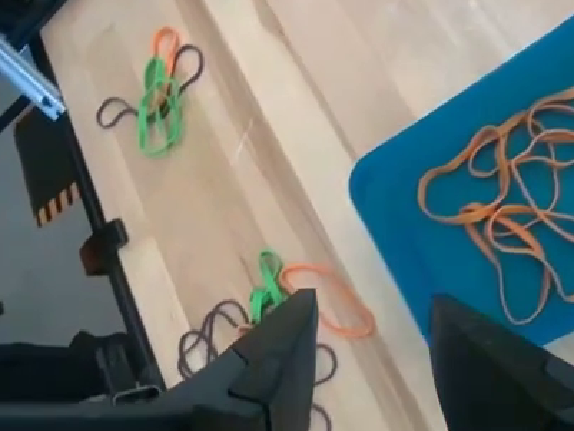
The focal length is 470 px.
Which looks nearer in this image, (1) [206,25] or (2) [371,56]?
(2) [371,56]

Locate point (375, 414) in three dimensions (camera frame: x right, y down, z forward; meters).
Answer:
(0.058, 0.129, 0.294)

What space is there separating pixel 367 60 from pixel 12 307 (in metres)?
1.944

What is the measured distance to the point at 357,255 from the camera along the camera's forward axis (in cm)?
31.6

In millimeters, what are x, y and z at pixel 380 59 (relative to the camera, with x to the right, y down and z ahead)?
(66, -111, 327)

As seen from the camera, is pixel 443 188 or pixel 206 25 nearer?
pixel 443 188

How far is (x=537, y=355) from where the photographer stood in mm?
69

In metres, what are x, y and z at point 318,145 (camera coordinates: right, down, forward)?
(0.024, -0.051, 0.342)

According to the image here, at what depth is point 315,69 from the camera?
35.3 centimetres

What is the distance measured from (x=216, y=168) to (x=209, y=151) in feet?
0.057

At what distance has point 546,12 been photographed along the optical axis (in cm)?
27.4

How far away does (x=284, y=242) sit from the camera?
34.6 centimetres

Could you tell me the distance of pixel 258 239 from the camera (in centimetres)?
35.7

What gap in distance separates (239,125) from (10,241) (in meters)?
1.868

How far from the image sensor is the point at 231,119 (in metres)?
0.386

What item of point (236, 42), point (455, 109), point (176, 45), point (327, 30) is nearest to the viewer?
point (455, 109)

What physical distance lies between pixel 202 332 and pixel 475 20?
0.299m

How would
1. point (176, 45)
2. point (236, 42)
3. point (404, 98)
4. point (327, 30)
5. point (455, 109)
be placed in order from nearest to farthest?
point (455, 109) < point (404, 98) < point (327, 30) < point (236, 42) < point (176, 45)

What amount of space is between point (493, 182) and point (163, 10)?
0.336m

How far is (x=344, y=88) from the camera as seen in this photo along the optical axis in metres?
0.338

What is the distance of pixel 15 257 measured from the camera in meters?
1.894

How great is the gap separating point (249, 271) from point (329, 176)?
0.095 metres

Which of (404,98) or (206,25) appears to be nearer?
(404,98)
